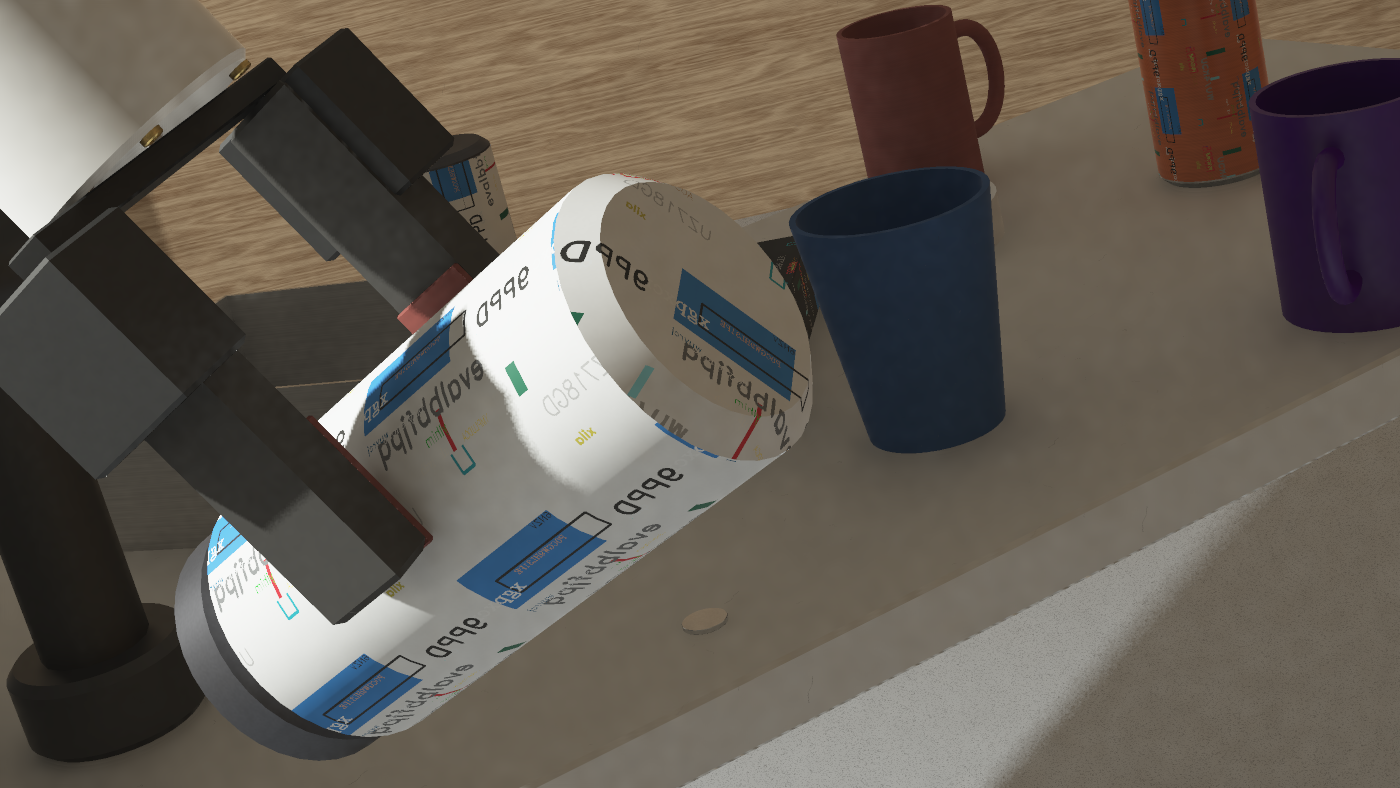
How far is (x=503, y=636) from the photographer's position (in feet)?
1.52

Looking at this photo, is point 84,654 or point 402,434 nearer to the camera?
point 402,434

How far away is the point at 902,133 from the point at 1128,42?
275.9 centimetres

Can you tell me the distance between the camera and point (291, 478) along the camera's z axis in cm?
42.6

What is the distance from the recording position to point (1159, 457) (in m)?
0.93

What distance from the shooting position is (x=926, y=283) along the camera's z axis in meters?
0.96

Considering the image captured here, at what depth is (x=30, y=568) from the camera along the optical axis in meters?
0.89

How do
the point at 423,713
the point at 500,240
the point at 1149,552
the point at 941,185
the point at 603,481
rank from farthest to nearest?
the point at 1149,552 > the point at 500,240 > the point at 941,185 > the point at 423,713 > the point at 603,481

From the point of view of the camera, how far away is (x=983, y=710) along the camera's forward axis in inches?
89.17

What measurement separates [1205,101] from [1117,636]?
3.931ft

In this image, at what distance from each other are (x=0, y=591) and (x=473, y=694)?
0.34 m

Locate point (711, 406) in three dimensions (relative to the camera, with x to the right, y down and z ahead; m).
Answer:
(0.002, 0.002, 0.415)

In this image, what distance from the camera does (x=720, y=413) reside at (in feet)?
1.37

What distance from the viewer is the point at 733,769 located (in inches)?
89.54

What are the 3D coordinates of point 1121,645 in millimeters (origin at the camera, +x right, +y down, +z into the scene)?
(427, 255, 2320)

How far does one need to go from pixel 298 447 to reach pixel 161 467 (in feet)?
2.24

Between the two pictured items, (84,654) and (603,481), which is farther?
(84,654)
